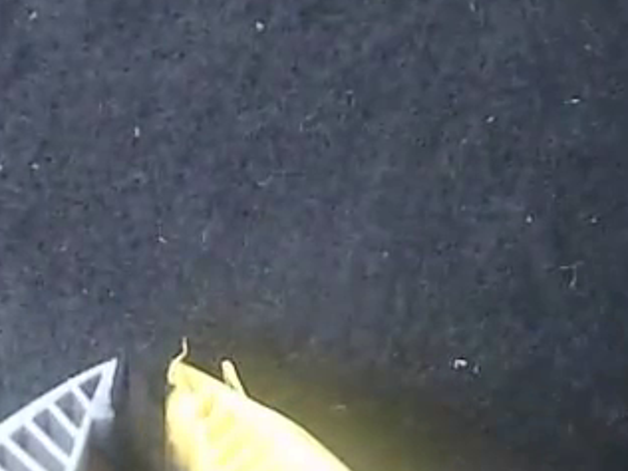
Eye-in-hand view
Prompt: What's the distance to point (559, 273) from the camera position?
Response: 13.5cm.

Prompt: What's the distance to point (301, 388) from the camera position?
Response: 13.3cm.

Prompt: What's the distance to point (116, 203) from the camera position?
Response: 13.4cm.

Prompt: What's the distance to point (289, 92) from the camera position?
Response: 13.6cm.

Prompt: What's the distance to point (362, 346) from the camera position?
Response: 13.4cm.

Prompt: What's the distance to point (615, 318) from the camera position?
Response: 13.5cm.

